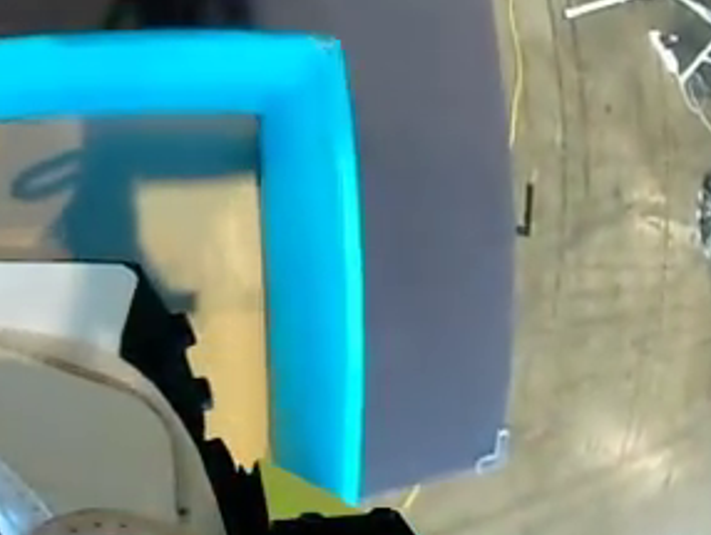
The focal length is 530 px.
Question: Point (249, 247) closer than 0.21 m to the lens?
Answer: No

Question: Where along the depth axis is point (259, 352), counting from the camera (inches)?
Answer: 14.9 in.

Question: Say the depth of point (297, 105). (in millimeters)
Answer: Close to 288 mm.

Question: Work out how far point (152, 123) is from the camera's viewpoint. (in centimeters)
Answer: 33.0 cm, roughly.

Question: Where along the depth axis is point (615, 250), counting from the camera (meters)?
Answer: Approximately 1.739 m.

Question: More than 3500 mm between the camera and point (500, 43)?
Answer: No

